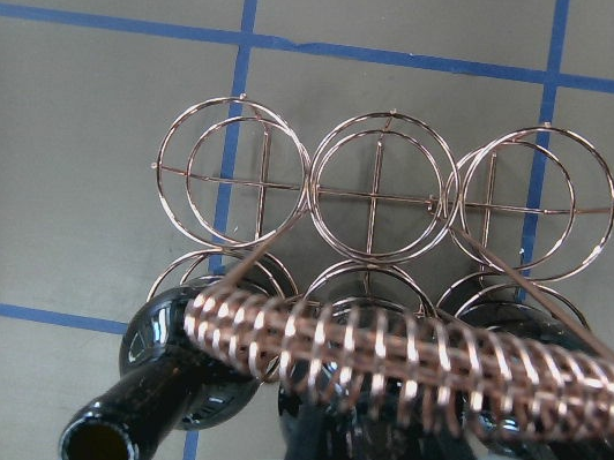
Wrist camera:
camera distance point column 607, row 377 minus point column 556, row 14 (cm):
-29.8
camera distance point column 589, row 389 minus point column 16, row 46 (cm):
-34.2
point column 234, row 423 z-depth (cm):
43.0
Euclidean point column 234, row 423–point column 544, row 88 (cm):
35.7
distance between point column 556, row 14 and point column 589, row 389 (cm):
38.1
